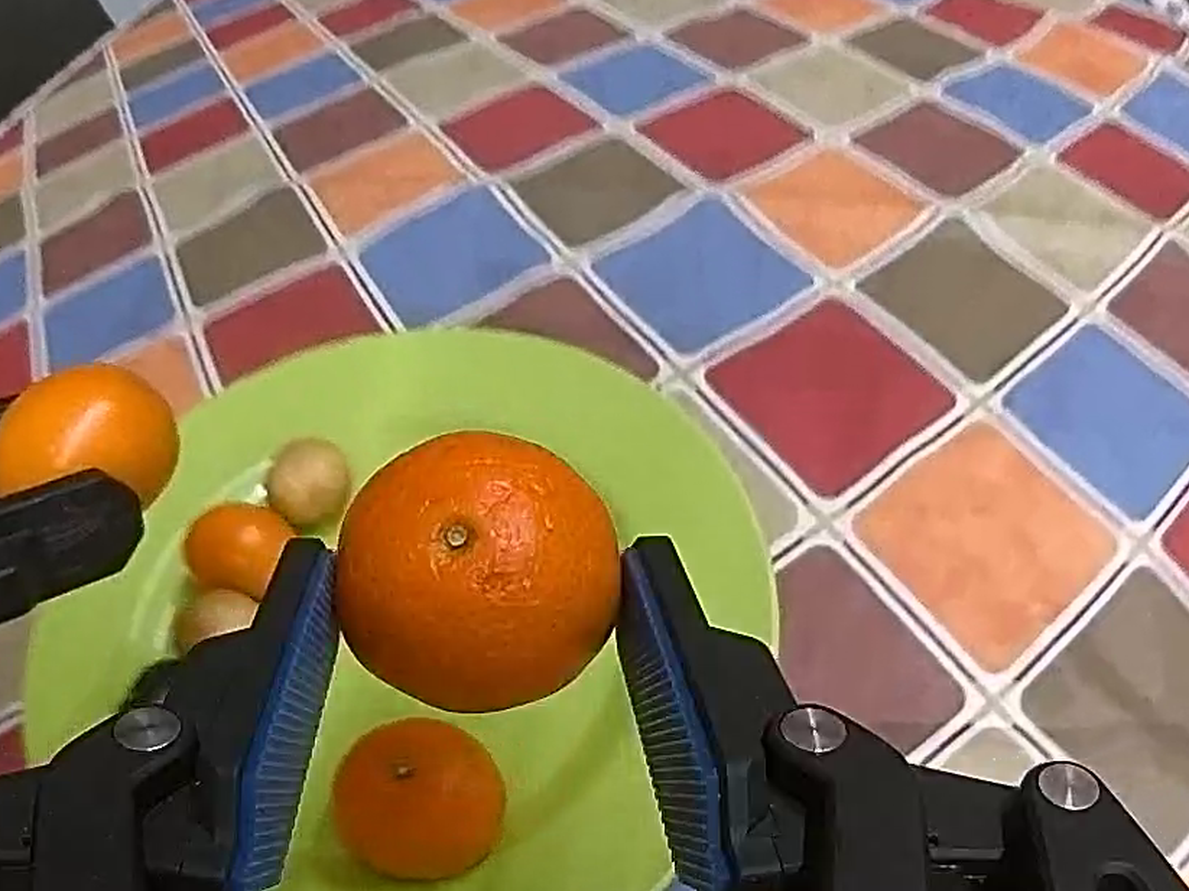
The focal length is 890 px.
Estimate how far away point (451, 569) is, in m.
0.11
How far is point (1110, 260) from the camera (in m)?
0.30
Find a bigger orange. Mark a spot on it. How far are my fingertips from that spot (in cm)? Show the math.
Where the fingertips would meet: at (485, 566), depth: about 12.9 cm
Bigger orange: at (476, 553), depth: about 11.0 cm
Forward = object depth - fingertip depth = 11.0 - 12.9 = -1.9 cm
Right of the fingertips: about -0.1 cm
Down from the fingertips: about -0.7 cm
Distance = sqrt(forward^2 + right^2 + down^2) = sqrt((-1.9)^2 + (-0.1)^2 + (-0.7)^2) = 2.0 cm
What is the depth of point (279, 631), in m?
0.10
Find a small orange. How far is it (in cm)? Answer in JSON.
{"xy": [419, 789], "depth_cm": 17.8}
